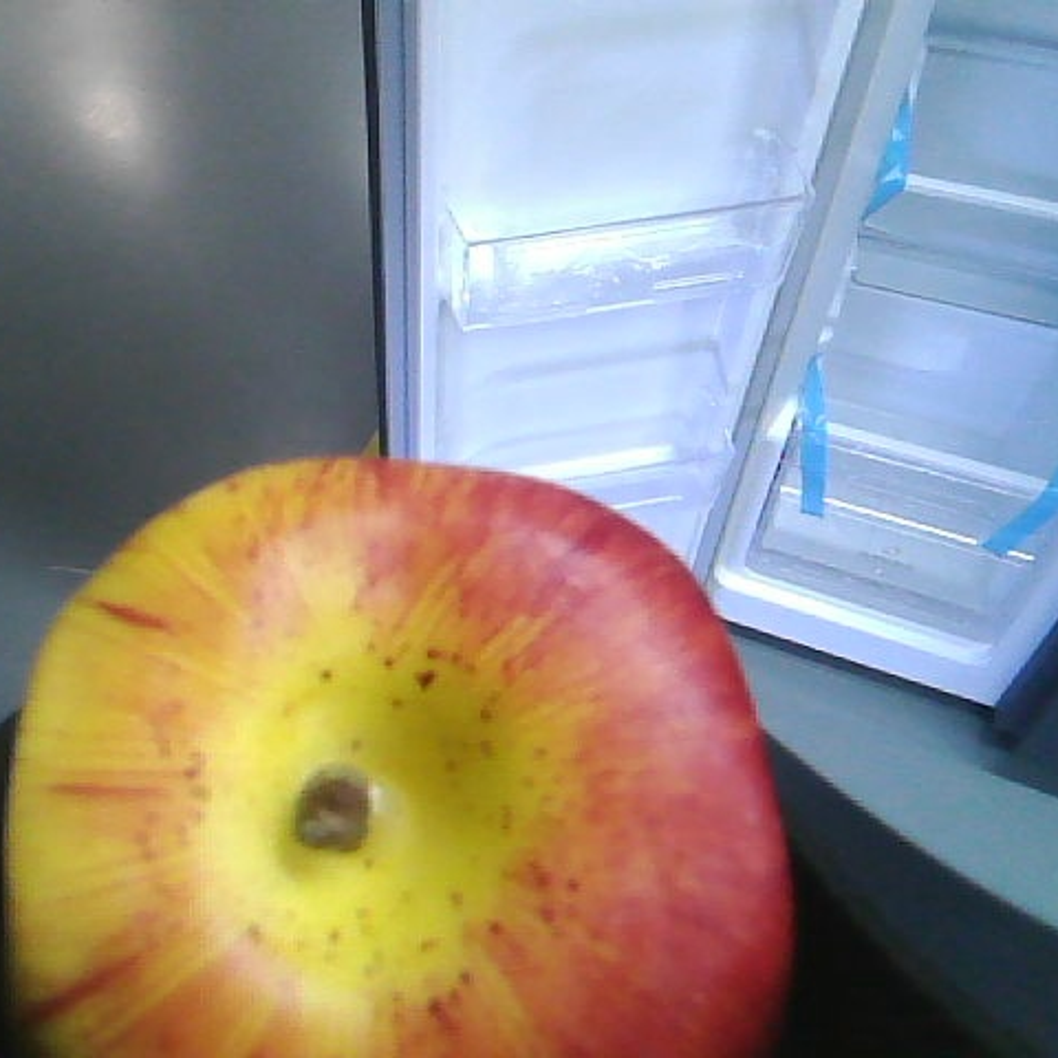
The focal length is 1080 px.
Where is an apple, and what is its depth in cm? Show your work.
Location: (395, 770)
Opposite edges: (16, 757), (765, 757)
Apparent size = 765 - 16 = 749 px
Real size ~ 6.0 cm
Distance = focal length * real size / apparent size = 1080 * 6.0 / 749 = 8.7 cm
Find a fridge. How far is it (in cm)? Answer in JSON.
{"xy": [737, 265], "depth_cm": 90.7}
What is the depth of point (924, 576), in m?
1.334
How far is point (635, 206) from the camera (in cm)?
89.6
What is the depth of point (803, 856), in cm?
8.4
